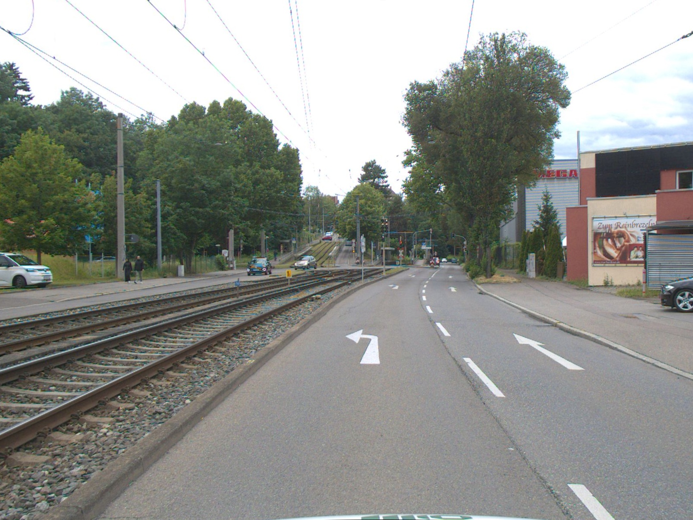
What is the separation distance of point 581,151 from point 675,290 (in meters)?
22.0

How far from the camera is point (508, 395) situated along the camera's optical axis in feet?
25.5

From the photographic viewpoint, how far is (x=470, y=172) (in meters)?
42.7

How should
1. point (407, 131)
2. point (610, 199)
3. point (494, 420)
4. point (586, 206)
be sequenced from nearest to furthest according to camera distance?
point (494, 420)
point (610, 199)
point (586, 206)
point (407, 131)

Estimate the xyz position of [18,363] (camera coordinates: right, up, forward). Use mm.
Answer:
(-4632, -1399, 10145)

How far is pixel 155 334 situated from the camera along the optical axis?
45.4 feet

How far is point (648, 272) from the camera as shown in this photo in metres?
25.9

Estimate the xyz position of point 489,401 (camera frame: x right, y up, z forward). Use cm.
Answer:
(152, -143, 737)

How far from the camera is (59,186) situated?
132 feet

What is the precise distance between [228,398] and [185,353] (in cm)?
331

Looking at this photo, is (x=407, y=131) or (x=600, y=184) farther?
(x=407, y=131)

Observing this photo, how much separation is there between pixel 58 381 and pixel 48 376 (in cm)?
55

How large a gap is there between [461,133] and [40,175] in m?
24.4

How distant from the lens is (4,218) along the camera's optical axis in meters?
40.4

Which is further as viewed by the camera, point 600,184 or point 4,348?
point 600,184

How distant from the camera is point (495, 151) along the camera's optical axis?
136 feet

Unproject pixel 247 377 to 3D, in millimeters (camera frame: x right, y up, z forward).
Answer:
(-1207, -1368, 8604)

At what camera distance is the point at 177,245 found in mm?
61052

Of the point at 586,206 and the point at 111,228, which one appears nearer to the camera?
the point at 586,206

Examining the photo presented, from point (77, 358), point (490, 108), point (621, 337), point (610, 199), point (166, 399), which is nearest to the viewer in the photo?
point (166, 399)

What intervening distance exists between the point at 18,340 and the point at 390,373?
821cm

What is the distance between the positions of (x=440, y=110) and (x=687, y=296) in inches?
1188

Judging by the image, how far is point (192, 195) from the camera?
63565 mm
